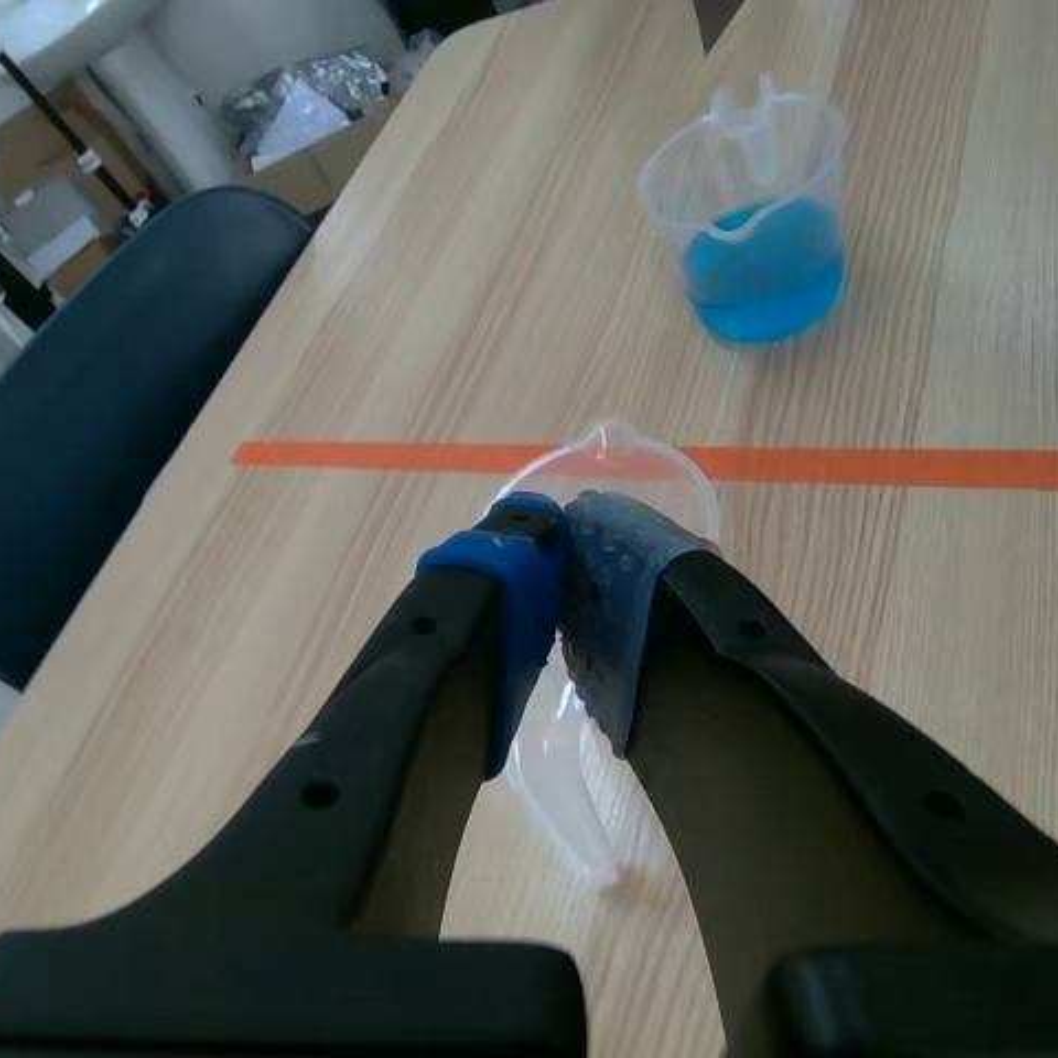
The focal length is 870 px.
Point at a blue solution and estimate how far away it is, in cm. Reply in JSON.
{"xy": [763, 287], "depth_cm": 40.3}
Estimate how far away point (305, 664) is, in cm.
45.4
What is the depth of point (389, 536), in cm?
48.1
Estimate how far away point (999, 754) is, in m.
0.292
